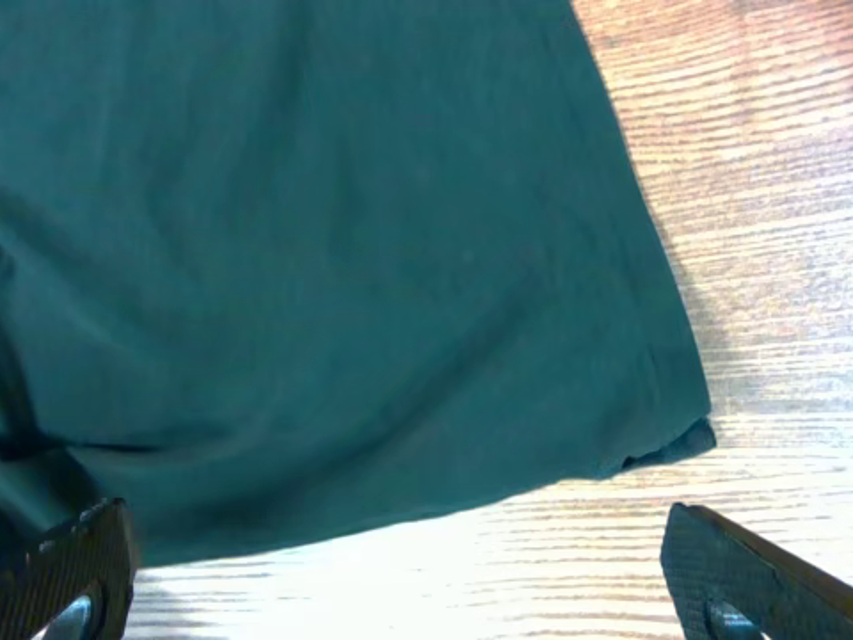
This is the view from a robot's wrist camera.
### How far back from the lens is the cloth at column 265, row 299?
26.8 cm

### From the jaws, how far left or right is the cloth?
6.9 cm to the left

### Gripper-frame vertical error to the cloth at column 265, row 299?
3.2 cm down

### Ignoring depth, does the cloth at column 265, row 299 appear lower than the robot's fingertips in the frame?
no

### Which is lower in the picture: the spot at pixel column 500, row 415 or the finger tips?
the finger tips

